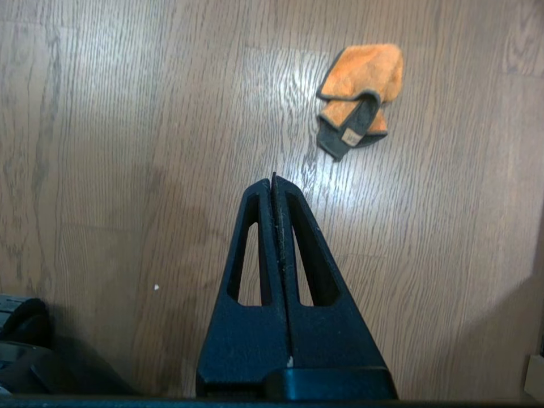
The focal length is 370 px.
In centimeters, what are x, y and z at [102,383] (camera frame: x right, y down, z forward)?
(-24.1, 25.5, 49.3)

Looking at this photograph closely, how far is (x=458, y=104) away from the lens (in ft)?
1.913

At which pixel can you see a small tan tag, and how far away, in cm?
[349,136], 53.6 cm

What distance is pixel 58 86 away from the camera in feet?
1.748

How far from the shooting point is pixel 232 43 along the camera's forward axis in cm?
55.0

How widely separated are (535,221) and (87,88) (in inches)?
28.10

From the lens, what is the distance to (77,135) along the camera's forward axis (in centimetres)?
53.8

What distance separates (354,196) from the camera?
1.876ft

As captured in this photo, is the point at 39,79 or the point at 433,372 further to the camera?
the point at 433,372

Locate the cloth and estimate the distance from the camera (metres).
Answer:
(360,93), 0.512 metres

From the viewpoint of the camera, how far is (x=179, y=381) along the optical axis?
1.855ft

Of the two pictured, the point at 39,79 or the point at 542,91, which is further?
the point at 542,91

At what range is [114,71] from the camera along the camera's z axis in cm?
53.8

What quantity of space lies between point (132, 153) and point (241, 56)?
22.4 cm

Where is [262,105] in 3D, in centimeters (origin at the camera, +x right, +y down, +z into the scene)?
(-1.6, -15.2, 55.7)

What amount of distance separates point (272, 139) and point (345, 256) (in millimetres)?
213

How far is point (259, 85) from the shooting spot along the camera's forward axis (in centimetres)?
55.6

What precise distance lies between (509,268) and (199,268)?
473 millimetres

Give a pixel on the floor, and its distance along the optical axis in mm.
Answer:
[133,169], 547 mm
